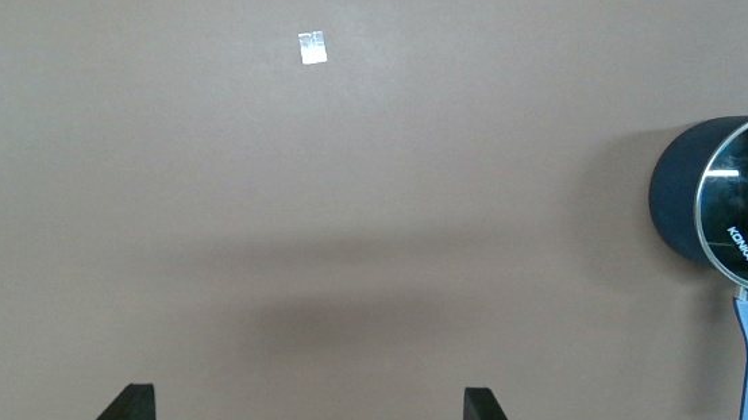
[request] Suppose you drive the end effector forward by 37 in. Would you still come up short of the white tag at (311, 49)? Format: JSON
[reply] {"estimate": false}
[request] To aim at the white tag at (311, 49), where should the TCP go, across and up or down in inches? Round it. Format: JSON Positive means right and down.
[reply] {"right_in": -1, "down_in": -7}
